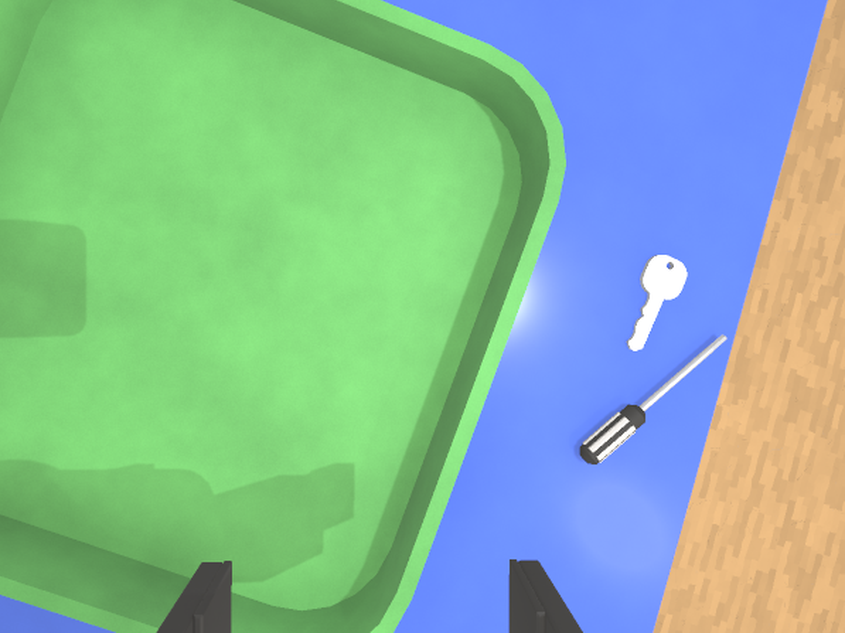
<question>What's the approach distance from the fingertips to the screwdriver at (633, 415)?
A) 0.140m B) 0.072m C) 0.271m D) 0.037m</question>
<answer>A</answer>
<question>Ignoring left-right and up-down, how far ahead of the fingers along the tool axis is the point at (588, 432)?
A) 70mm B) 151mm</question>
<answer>B</answer>
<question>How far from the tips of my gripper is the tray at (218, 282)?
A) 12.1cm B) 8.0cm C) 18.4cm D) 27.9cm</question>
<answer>C</answer>
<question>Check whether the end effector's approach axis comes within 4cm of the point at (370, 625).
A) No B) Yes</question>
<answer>A</answer>
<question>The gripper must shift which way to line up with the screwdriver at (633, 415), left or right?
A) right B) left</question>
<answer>A</answer>
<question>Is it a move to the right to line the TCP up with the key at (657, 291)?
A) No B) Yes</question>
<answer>B</answer>
